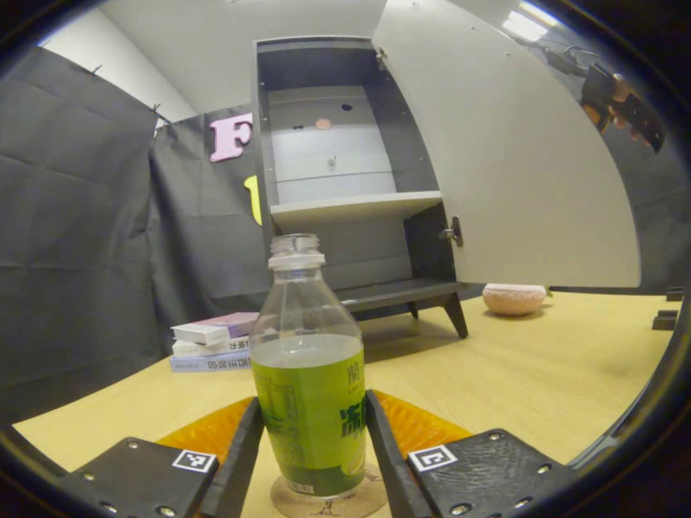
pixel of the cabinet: 339,176
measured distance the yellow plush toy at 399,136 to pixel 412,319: Yellow plush toy not found.
